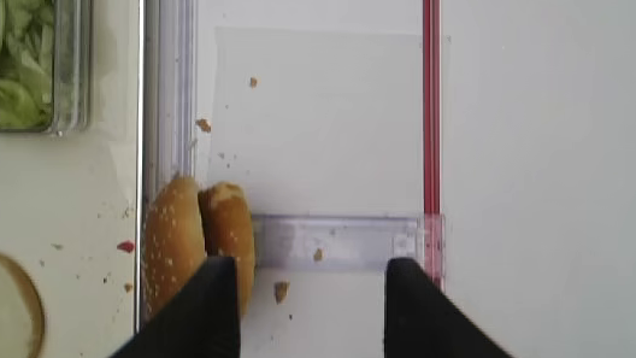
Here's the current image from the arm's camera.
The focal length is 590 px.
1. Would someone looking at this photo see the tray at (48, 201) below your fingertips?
no
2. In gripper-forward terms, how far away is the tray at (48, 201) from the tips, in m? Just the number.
0.262
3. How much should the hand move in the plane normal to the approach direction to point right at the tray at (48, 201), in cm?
left 17.8, down 11.2
